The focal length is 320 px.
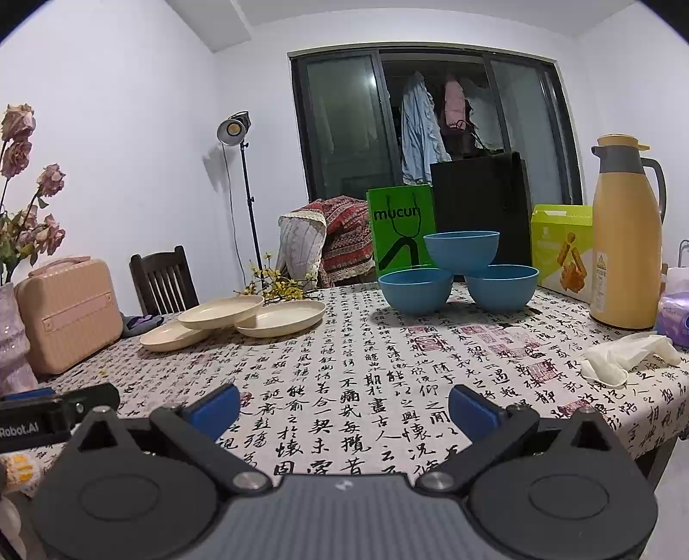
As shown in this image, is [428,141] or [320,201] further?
[428,141]

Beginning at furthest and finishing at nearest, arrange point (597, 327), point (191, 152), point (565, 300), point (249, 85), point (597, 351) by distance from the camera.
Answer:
point (249, 85), point (191, 152), point (565, 300), point (597, 327), point (597, 351)

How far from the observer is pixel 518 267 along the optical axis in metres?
0.597

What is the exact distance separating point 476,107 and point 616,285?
3165 mm

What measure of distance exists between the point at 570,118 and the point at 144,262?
10.991 feet

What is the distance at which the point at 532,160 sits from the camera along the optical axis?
7.228 ft

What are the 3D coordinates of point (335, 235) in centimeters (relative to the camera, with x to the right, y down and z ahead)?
(-4.8, -33.6, 142.3)

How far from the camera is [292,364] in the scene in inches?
18.98

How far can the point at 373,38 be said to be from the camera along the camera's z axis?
6.077ft

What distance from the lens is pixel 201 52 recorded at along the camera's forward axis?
163.1 centimetres

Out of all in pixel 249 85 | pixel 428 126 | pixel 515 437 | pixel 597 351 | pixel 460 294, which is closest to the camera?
pixel 515 437

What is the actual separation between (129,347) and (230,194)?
1.714 metres

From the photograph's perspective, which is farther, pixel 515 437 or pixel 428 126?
pixel 428 126

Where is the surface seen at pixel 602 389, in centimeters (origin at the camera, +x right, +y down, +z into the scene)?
(29.7, 9.2, 27.5)

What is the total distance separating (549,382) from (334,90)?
8.330 feet

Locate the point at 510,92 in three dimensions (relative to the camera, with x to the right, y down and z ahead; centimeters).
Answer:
(143.1, -189.0, 203.1)

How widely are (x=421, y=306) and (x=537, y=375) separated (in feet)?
0.939

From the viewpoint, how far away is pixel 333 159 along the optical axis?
2.241m

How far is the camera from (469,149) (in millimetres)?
2826

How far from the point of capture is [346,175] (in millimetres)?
2278

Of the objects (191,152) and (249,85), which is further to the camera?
(249,85)

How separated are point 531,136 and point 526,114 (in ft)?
0.696

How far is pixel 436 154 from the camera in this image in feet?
8.679
